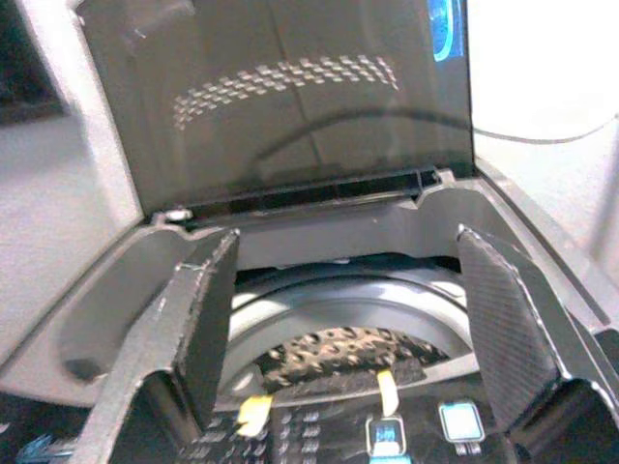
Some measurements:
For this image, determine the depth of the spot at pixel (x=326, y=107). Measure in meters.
0.465 m
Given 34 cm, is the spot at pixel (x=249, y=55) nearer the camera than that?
no
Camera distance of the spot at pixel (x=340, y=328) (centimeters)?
59.6 cm
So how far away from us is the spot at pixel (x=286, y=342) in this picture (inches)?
23.9 in
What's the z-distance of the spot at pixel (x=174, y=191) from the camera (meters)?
0.520 m
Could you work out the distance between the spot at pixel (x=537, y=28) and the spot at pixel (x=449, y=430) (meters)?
0.602 m
